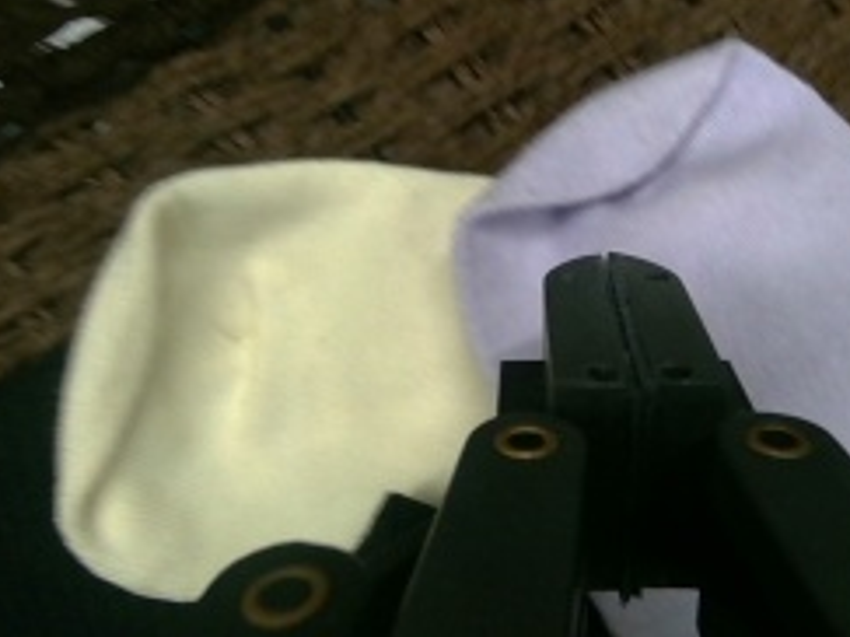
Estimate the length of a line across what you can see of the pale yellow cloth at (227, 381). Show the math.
True size ≈ 6.5 cm
Edge pixels: (64, 381), (484, 381)
Apparent size = 484 − 64 = 420 px
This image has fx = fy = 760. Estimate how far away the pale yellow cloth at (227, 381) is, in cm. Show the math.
Distance from the camera = focal length × true size ÷ apparent size = 760 × 6.5 ÷ 420 = 11.8 cm
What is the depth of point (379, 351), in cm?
12.9
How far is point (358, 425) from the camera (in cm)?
12.7
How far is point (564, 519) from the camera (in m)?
0.062
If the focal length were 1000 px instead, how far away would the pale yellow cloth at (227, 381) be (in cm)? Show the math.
Distance from the camera = focal length × true size ÷ apparent size = 1000 × 6.5 ÷ 420 = 15.5 cm
